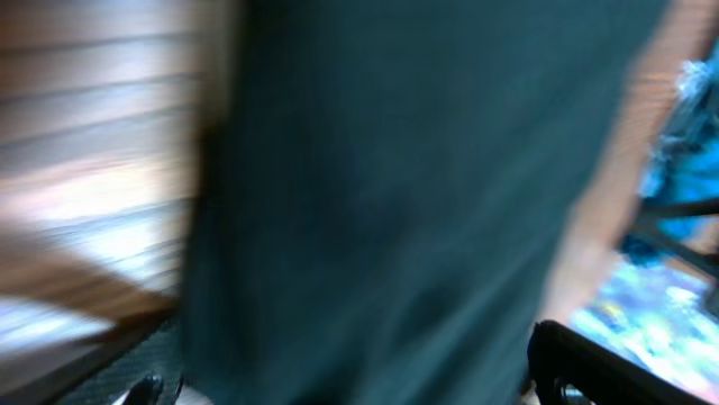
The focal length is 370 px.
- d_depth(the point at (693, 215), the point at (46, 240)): 16.7 cm.
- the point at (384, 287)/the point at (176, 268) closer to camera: The point at (176, 268).
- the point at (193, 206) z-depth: 8.5 cm.
